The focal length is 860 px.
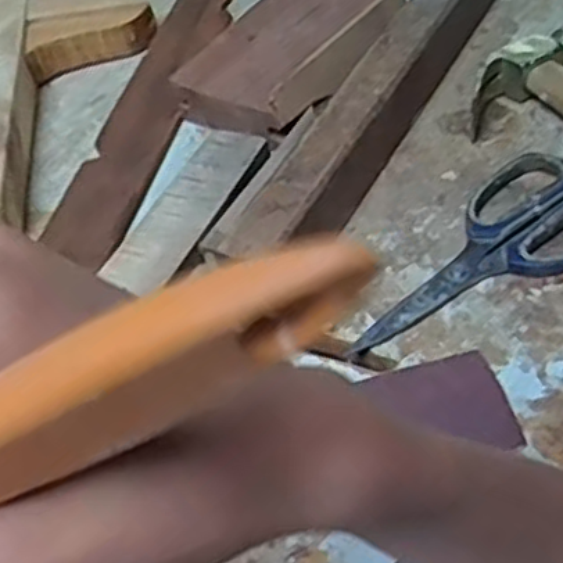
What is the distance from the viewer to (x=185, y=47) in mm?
689

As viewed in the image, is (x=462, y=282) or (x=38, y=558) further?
(x=462, y=282)

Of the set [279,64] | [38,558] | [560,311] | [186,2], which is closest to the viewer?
[38,558]

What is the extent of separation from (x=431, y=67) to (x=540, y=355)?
24.2 centimetres

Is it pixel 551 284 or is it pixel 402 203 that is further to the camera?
pixel 402 203

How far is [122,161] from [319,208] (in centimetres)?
17.8

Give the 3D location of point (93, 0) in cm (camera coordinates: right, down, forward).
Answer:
(-14.2, -21.7, 70.2)

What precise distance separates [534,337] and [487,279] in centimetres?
4.6

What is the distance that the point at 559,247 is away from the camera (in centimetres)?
48.6

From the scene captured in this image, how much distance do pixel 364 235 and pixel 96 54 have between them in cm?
28.9

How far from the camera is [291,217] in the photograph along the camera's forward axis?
47.9 centimetres

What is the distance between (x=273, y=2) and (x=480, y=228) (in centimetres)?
27.1

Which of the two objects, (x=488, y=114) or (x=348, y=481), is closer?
(x=348, y=481)

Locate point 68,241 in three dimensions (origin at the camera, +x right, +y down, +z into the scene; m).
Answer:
(-0.125, -0.024, 0.545)

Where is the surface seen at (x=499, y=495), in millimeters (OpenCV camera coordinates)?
(58, 57, 222)

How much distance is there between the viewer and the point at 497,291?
0.473m

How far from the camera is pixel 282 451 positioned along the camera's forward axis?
6.74 inches

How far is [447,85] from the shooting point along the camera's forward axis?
2.008ft

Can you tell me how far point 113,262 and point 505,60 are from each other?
287 millimetres

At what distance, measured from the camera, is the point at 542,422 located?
0.412m

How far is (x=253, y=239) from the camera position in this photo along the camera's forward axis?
471 millimetres

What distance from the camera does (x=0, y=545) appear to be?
5.90 inches

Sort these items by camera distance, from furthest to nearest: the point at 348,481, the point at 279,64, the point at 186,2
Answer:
the point at 186,2, the point at 279,64, the point at 348,481
